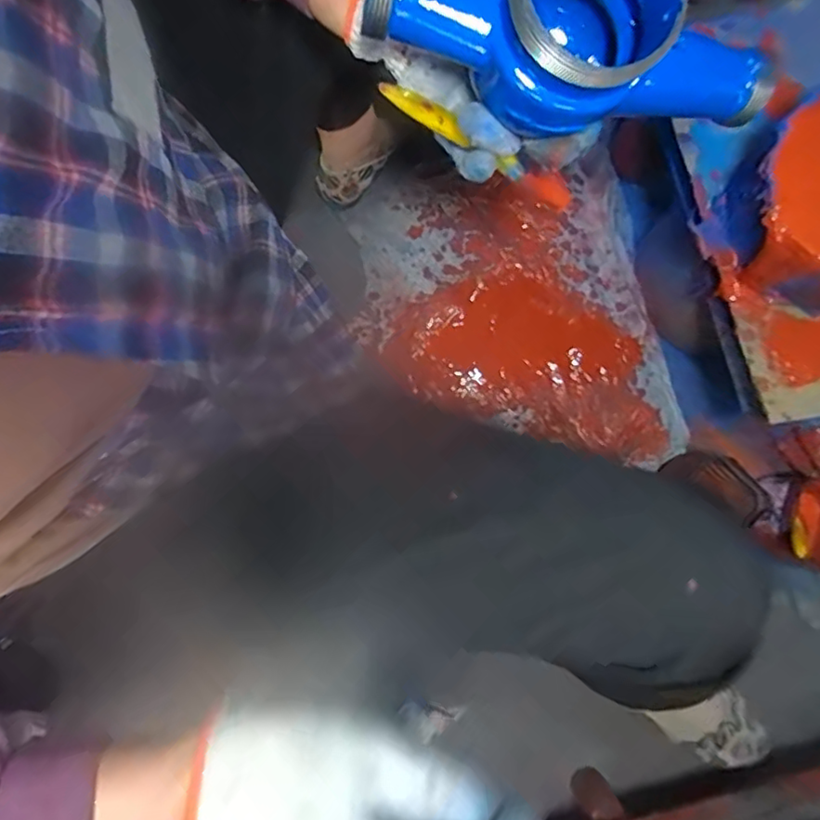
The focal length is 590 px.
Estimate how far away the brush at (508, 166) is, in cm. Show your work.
Opposite edges: (378, 91), (571, 201)
Real span across the view: about 13.8 cm
Span in the image = sqrt((571 - 378)^2 + (201 - 91)^2) = 222 px
Distance = focal length * real span / span in the image = 590 * 13.8 / 222 = 36.7 cm
